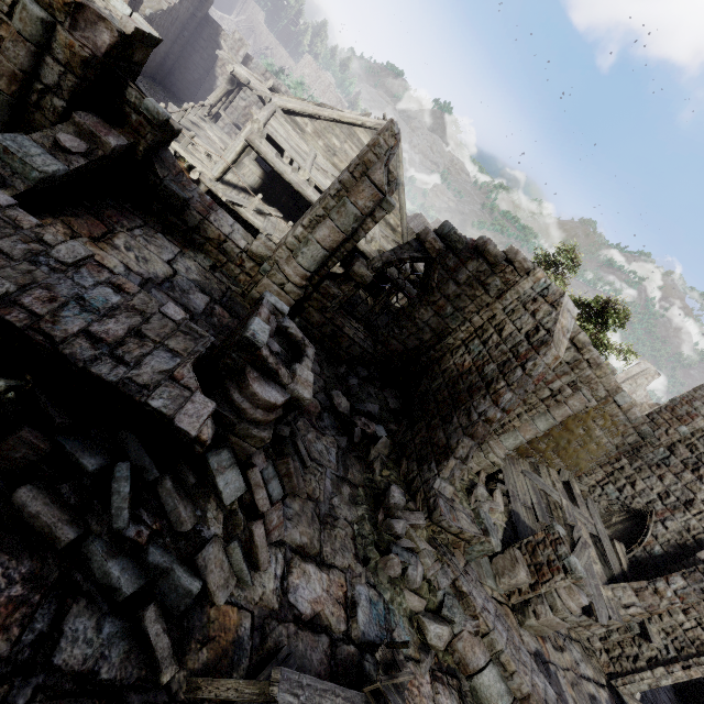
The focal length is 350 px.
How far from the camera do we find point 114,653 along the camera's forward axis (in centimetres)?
333

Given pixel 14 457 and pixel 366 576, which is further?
pixel 366 576

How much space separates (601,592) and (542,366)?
8.49 m

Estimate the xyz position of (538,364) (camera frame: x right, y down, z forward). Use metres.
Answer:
(4.39, 0.30, 8.28)

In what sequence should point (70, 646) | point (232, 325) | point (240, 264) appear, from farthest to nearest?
point (240, 264) > point (232, 325) > point (70, 646)

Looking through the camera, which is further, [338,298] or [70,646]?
[338,298]

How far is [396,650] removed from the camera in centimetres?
499

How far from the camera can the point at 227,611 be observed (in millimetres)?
4281

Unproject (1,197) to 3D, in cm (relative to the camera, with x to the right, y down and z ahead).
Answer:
(-414, -182, 416)

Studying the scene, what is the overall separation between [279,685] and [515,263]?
32.4 ft

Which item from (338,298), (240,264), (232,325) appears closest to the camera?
(232,325)

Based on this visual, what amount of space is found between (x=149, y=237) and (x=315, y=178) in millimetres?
7952

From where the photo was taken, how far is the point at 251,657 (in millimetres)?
4164

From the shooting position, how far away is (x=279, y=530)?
18.0 feet

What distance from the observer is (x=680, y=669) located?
10359 mm

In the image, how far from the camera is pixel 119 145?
6938 mm

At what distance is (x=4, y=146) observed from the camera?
537cm

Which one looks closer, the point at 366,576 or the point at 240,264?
the point at 366,576

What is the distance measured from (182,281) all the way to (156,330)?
12.8 ft

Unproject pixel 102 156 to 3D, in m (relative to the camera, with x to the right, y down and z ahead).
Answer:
(-4.86, -3.80, 6.86)

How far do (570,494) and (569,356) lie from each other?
6.28m

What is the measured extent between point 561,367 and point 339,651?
10542mm

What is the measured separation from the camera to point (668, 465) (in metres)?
13.4
